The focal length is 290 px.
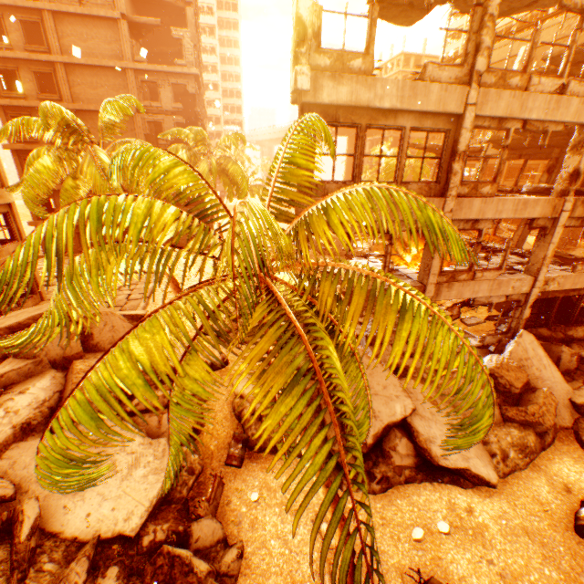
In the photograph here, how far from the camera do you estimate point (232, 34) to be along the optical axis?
61.0 m

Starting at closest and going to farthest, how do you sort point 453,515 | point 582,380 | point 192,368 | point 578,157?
point 192,368 → point 453,515 → point 578,157 → point 582,380

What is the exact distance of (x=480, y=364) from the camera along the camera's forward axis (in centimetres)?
334

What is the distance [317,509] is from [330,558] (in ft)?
3.59

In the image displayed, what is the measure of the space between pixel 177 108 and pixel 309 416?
99.9ft

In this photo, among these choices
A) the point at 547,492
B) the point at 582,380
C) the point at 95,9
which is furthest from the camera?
the point at 95,9

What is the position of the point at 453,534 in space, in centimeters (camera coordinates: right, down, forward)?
(379, 567, 684)

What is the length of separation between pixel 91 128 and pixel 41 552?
96.6ft

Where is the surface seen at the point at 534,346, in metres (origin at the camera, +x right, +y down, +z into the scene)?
(9.33, 2.09, 11.25)

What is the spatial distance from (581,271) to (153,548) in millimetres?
17666

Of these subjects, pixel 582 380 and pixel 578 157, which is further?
pixel 582 380

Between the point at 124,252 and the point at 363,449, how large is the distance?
7.38 meters

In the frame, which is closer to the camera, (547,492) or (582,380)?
(547,492)

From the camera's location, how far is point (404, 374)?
10781 mm

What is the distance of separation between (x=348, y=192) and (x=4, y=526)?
9236 mm

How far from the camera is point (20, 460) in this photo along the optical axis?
23.7ft

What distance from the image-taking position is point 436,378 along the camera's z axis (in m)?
3.38

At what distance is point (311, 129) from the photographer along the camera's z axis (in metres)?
4.75

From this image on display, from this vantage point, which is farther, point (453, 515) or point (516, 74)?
point (516, 74)

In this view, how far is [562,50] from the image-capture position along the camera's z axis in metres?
13.0

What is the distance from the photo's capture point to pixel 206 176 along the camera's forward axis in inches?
769

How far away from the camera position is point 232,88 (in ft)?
212

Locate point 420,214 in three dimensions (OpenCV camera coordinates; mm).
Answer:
(1243, -748, 2832)
